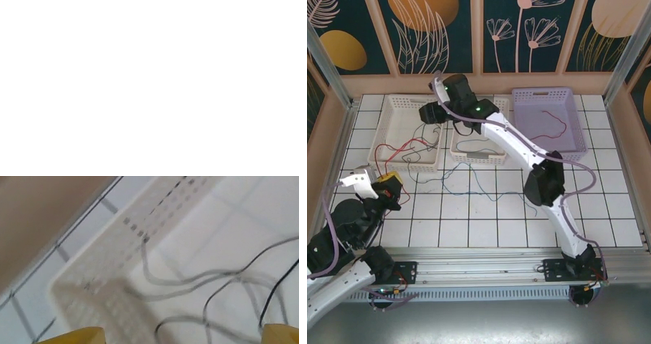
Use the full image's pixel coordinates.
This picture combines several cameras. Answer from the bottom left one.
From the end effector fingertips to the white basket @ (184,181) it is 31 centimeters.
